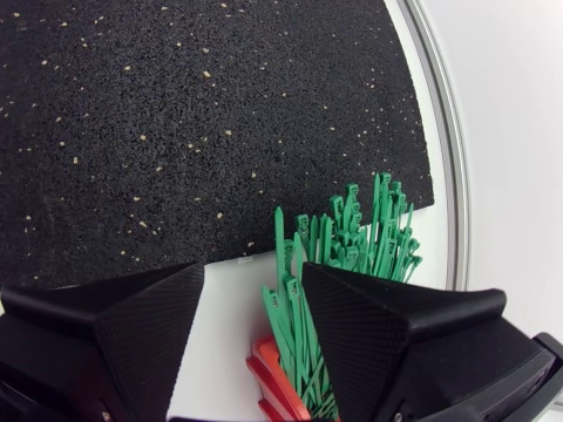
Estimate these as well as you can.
- depth reading for the black mat at column 187, row 117: 203 mm.
- depth reading for the spot at pixel column 287, row 399: 153 mm.
- depth reading for the spot at pixel column 230, row 218: 224 mm.
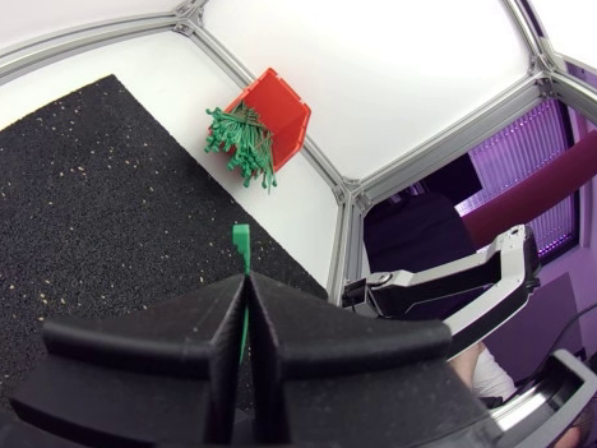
- depth reading for the red box at column 282, row 106: 635 mm.
- depth reading for the mat at column 42, row 236: 214 mm.
- depth reading for the spot at pixel column 274, row 261: 504 mm.
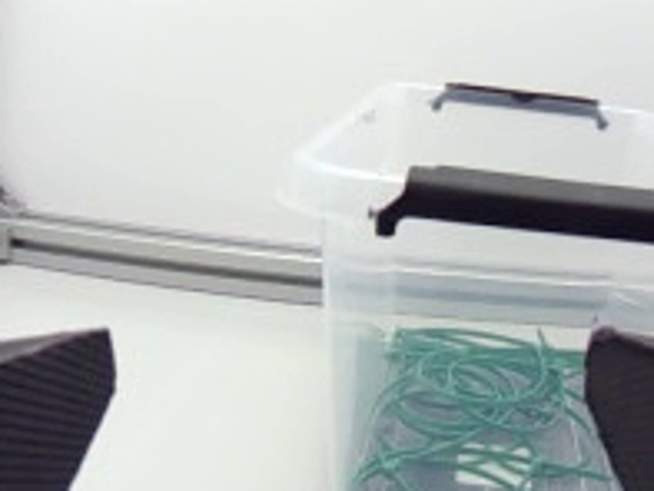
- depth reading for the spot at pixel column 526, row 147: 490 mm.
- depth reading for the spot at pixel column 127, row 286: 616 mm.
- depth reading for the spot at pixel column 287, row 442: 422 mm.
